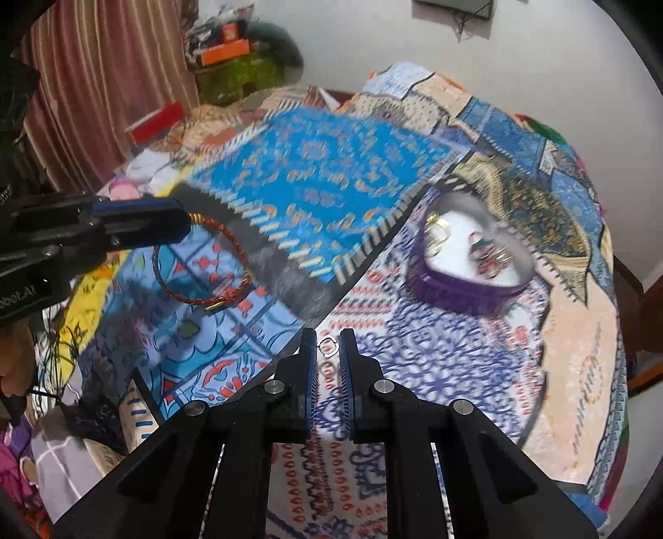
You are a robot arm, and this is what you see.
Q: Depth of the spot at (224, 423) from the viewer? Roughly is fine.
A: 6 centimeters
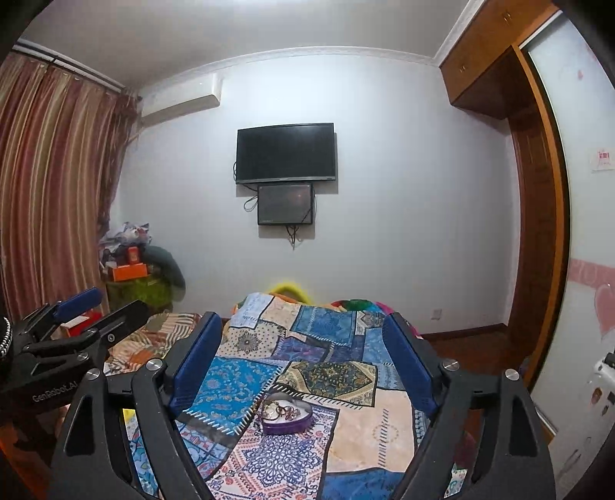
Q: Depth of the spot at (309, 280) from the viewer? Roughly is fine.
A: 174 centimeters
